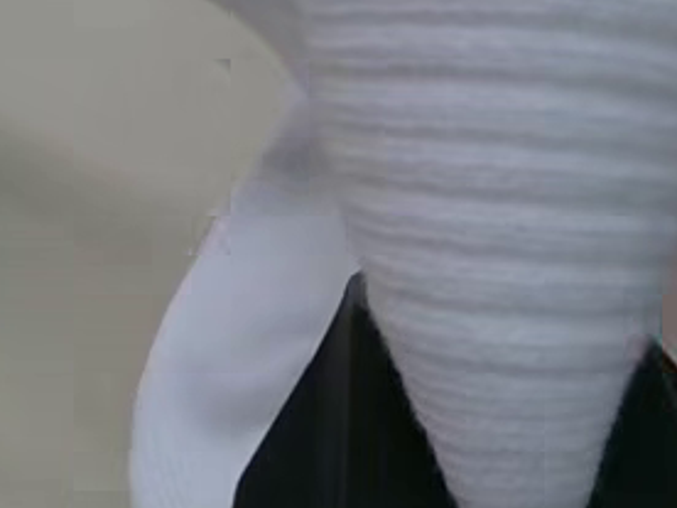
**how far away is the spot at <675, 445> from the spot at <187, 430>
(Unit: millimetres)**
about 54 mm

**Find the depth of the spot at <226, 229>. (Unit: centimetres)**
about 11.5 cm

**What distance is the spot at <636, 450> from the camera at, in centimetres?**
about 6.3 cm

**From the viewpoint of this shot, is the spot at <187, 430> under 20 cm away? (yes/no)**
yes

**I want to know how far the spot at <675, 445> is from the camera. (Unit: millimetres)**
about 64 mm

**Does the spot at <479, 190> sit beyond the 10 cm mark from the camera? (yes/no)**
no

